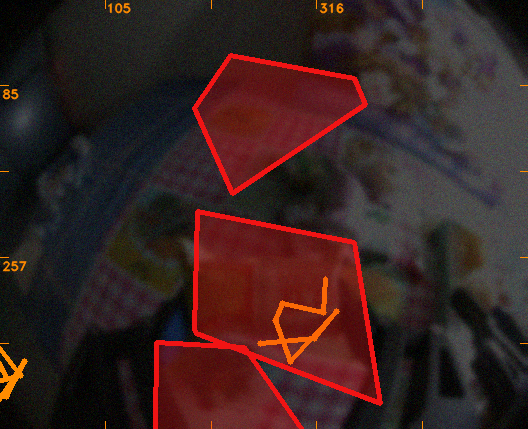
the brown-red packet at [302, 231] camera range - 8 inches
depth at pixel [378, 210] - 8 inches
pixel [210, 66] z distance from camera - 16 inches
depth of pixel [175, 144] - 12 inches
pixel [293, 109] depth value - 14 inches
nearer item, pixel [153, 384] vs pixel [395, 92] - pixel [153, 384]
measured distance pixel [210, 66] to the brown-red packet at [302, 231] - 21 inches
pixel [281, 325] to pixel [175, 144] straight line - 13 inches
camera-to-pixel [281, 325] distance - 3 inches
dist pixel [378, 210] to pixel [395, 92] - 10 inches
